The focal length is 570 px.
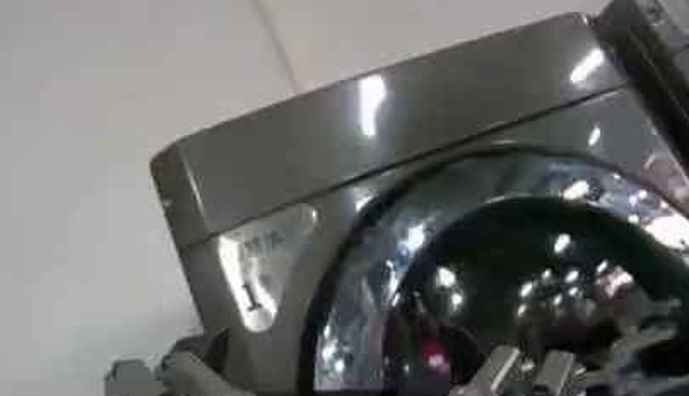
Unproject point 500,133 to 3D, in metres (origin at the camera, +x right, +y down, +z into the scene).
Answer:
(0.202, -0.083, 0.749)

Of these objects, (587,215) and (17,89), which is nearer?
(587,215)

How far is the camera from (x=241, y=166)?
68.4cm

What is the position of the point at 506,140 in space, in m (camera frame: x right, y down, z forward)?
(0.210, -0.074, 0.746)

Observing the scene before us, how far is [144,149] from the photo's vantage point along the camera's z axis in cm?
157.2

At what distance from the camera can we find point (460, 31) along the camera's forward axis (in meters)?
1.89

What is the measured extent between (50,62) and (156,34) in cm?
31.9

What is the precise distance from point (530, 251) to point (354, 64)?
1192 mm

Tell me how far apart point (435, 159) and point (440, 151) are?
1.6cm

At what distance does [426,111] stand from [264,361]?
0.37 metres

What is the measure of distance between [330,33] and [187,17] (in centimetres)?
45.2

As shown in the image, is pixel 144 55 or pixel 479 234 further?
pixel 144 55

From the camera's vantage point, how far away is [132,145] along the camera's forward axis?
5.146 feet

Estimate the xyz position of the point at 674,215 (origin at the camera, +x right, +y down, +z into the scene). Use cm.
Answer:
(42.0, 2.3, 73.9)

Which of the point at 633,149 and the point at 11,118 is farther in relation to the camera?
the point at 11,118

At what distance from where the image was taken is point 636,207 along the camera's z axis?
724 mm

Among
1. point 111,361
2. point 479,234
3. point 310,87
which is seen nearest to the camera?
point 479,234

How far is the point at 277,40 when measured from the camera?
1.77m

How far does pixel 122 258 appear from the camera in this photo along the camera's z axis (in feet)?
4.76

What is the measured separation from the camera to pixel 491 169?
27.01 inches

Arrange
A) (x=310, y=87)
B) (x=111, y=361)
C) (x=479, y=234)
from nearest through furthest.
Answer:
(x=479, y=234) → (x=111, y=361) → (x=310, y=87)

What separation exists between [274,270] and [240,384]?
13.3cm

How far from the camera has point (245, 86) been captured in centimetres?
169.3
